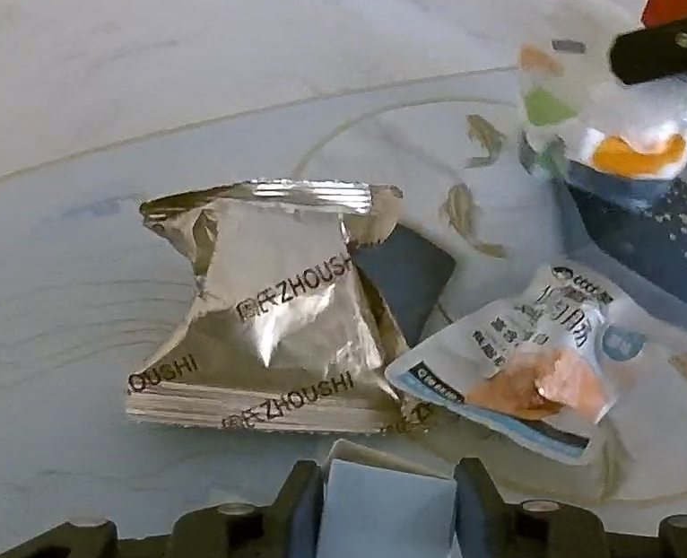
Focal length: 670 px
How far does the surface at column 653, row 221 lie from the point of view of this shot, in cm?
31.9 cm
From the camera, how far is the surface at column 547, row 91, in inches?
8.7 in
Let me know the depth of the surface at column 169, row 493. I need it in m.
0.191 m
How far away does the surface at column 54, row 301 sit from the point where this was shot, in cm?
23.6 cm
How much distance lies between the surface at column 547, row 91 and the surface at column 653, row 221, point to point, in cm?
13.7 cm
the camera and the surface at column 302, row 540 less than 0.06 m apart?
no
